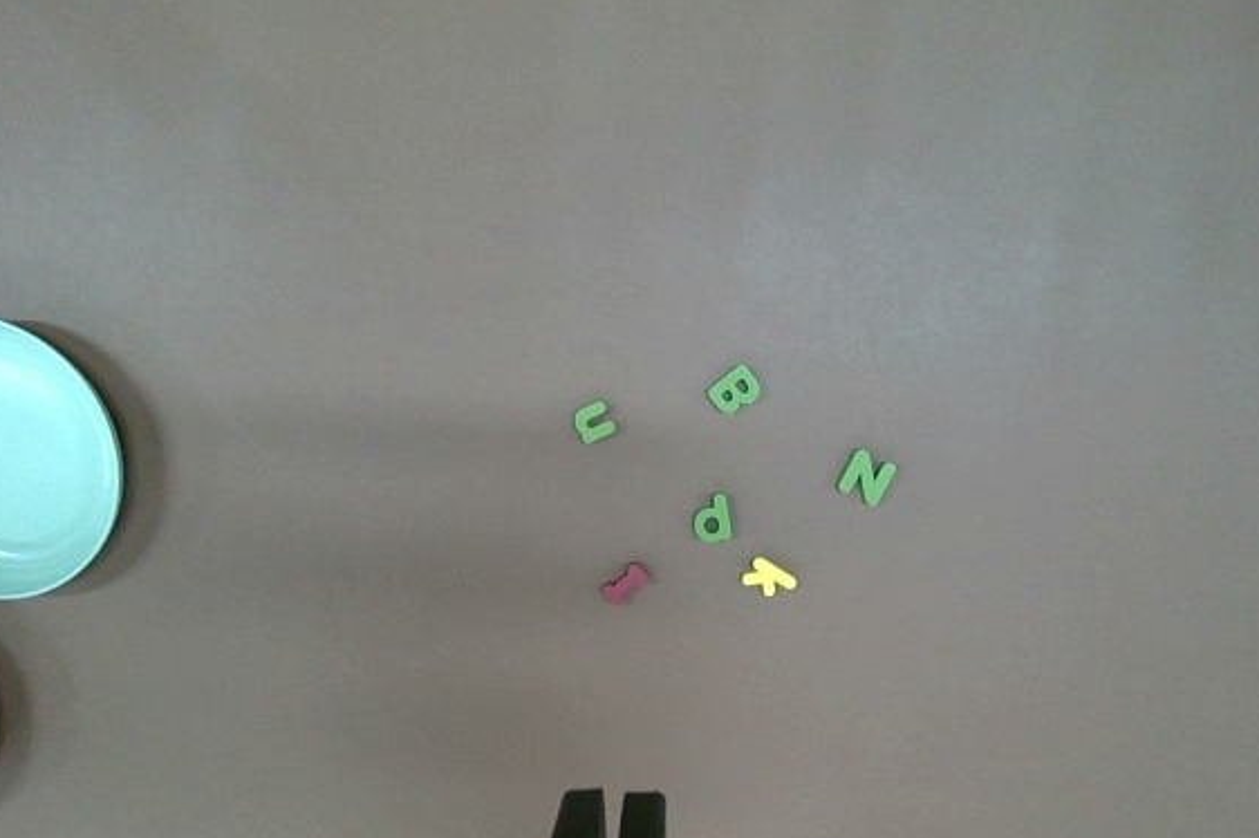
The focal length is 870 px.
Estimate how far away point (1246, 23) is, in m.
0.51
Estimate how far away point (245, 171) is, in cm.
55.0
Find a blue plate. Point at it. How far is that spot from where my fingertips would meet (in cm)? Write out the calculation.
Where the fingertips would meet: at (614, 834), depth ≈ 16.4 cm
Blue plate: at (34, 458), depth ≈ 58.5 cm
Forward = object depth - fingertip depth = 58.5 - 16.4 = 42.1 cm
Right of the fingertips ≈ -42.3 cm
Down from the fingertips ≈ -10.1 cm
Straight-line distance = √(forward² + right² + down²) = √(42.1² + (-42.3)² + (-10.1)²) = 60.5 cm
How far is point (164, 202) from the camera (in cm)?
55.9
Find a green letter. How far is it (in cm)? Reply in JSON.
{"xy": [872, 480], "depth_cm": 56.2}
